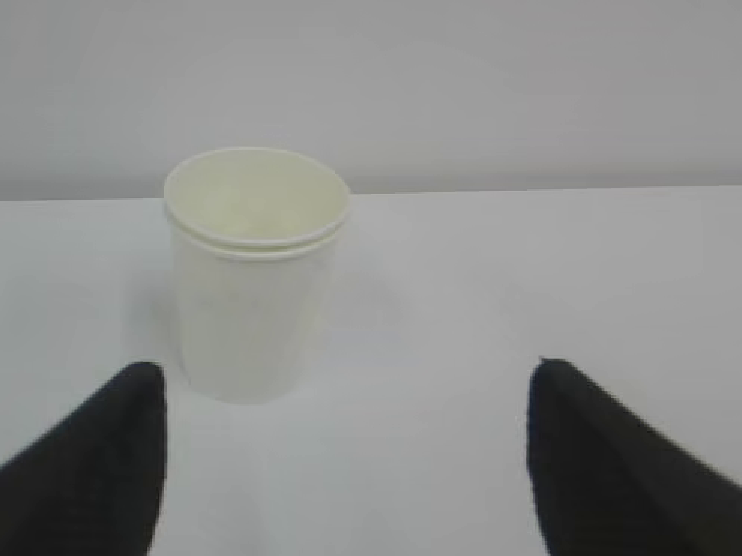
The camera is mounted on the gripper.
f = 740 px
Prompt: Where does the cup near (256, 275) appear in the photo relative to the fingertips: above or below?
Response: above

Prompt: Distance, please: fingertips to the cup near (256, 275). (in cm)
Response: 14

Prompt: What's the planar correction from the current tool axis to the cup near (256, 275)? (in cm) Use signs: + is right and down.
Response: (-3, 4)

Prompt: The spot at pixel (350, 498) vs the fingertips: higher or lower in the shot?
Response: lower

